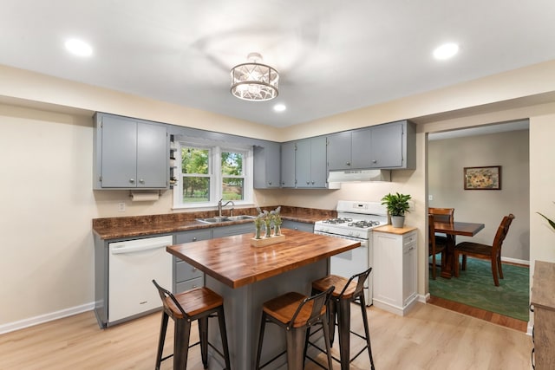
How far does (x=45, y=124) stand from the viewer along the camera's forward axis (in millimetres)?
2799

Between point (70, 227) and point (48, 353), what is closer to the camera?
point (48, 353)

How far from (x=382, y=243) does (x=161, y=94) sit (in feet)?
10.6

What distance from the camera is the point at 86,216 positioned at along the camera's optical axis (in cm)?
304

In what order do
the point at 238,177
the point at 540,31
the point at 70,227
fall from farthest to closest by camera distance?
the point at 238,177 → the point at 70,227 → the point at 540,31

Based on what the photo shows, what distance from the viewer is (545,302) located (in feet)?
4.64

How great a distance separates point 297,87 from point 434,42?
132 centimetres

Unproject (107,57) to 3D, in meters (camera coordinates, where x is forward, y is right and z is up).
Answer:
(2.19, -1.47, 1.10)

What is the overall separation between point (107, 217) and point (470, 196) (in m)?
6.62

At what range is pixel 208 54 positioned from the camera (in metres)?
2.12

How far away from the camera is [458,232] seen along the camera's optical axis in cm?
384

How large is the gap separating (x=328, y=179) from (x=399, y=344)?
2275mm

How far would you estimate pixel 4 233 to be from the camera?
2604 mm

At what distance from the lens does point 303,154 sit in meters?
4.40

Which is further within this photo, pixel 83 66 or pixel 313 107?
pixel 313 107

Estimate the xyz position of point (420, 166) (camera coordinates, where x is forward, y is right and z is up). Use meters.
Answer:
(3.31, 1.86, 0.24)

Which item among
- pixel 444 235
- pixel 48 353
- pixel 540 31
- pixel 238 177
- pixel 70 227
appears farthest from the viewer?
pixel 444 235

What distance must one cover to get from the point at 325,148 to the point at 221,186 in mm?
1847

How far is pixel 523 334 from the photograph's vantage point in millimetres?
2506

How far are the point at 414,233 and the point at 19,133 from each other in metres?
4.63

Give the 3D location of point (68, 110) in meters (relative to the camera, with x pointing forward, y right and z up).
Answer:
(2.79, -2.29, 0.82)

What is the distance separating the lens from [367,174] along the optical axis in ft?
11.4
